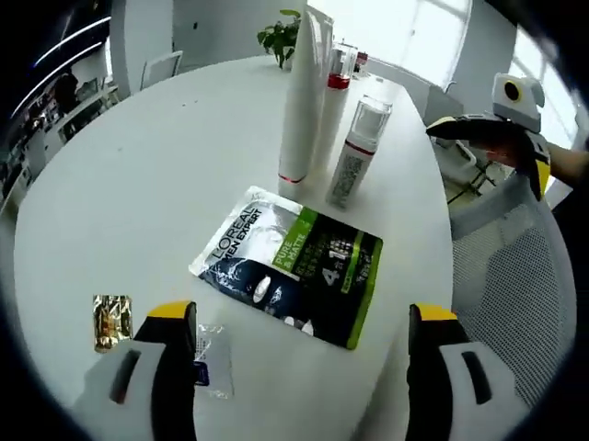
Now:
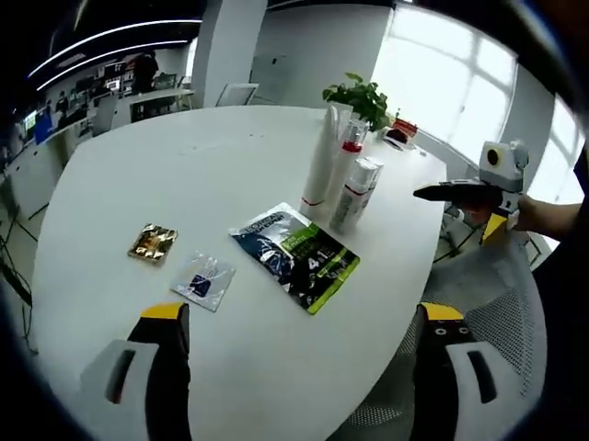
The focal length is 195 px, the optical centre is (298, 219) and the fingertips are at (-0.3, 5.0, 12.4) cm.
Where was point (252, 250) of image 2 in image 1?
[237, 287]
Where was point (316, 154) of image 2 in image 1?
[293, 100]
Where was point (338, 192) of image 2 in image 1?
[328, 151]
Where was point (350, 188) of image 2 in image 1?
[354, 146]
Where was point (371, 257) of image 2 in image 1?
[392, 231]
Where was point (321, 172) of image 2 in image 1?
[305, 126]
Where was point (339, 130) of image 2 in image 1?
[325, 57]
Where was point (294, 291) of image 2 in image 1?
[318, 329]
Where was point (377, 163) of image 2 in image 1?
[385, 102]
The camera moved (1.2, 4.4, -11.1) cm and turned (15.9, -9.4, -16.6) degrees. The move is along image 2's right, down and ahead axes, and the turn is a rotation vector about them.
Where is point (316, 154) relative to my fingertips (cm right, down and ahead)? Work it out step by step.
Match in image 1: (293, 100)
Lens distortion: significant, but it mostly cancels in the depth
Corrected for the turn = (293, 100) rotated by (-15.9, 9.4, 16.6) degrees = (347, 170)
Disparity in x = 347 - 316 = 31 px
Pixels from centre = 347 - 298 = 49 px
Depth = (focal length · move right - pixels from centre · move ahead) / disparity = (195 · 1.2 - 49 · (-11.1)) / 31 = (234 - (-543.9)) / 31 = 777.9 / 31 = 25.1 cm
Right of the camera ≈ 2.3 cm
Down from the camera ≈ -8.7 cm
Offset = (right, down, depth) - fingertips = (2.3, -8.7, 25.1) - (-0.3, 5.0, 12.4) = (2.6, -13.7, 12.7) cm
Is that point where the fingertips would close? no
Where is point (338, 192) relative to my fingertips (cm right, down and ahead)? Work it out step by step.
Match in image 1: (328, 151)
Lens distortion: small
Corrected for the turn = (328, 151) rotated by (-15.9, 9.4, 16.6) degrees = (370, 221)
Disparity in x = 370 - 338 = 32 px
Pixels from centre = 370 - 298 = 72 px
Depth = (focal length · move right - pixels from centre · move ahead) / disparity = (195 · 1.2 - 72 · (-11.1)) / 32 = (234 - (-799.2)) / 32 = 1033.2 / 32 = 32.3 cm
Right of the camera ≈ 6.7 cm
Down from the camera ≈ -4.6 cm
Offset = (right, down, depth) - fingertips = (6.7, -4.6, 32.3) - (-0.3, 5.0, 12.4) = (7.0, -9.6, 19.9) cm
Is that point where the fingertips would close? no
